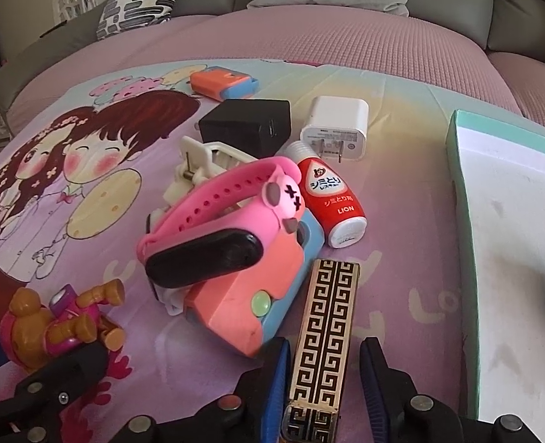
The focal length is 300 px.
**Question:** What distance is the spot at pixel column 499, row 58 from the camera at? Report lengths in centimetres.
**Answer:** 52.5

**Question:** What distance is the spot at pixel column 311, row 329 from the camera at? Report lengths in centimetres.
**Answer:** 11.3

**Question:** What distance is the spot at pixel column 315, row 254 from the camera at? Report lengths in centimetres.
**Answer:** 14.0

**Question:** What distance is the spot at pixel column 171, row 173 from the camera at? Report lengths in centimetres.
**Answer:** 20.2

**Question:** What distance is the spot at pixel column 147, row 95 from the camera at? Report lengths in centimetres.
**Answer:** 29.9

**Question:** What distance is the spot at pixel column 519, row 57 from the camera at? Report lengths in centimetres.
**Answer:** 49.7

